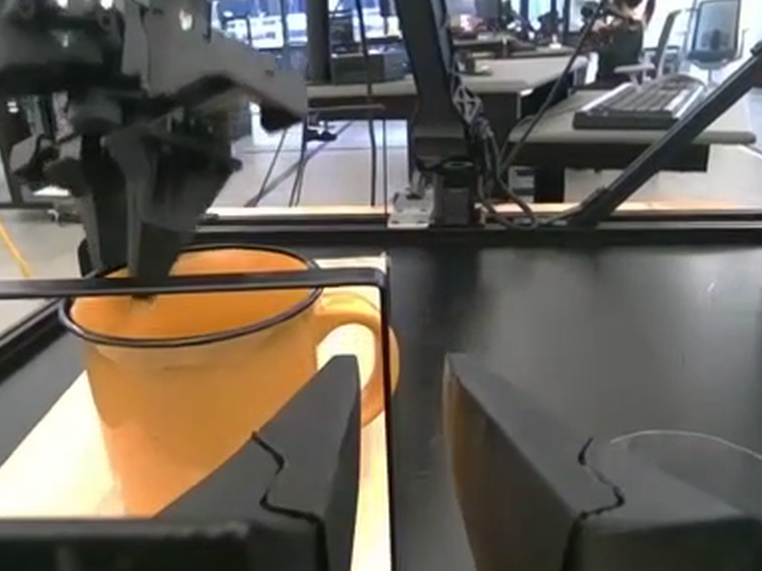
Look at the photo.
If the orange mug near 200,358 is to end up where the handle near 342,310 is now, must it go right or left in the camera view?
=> right
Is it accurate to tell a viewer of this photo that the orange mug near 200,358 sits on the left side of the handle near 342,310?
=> yes
